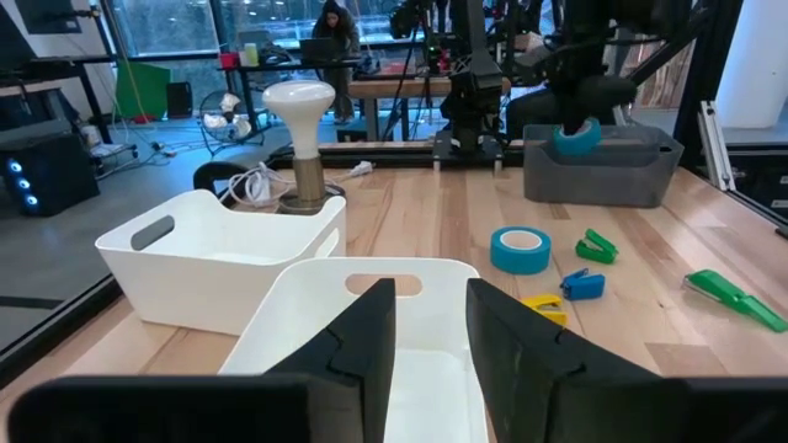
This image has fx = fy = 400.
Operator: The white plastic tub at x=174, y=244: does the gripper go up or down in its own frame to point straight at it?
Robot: Down
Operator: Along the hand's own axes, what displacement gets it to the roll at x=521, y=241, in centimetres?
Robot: 12.0 centimeters right, 10.4 centimeters down, 29.4 centimeters forward
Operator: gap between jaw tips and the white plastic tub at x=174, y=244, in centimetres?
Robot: About 39.6 centimeters
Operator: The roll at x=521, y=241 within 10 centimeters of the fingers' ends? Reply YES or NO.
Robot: NO
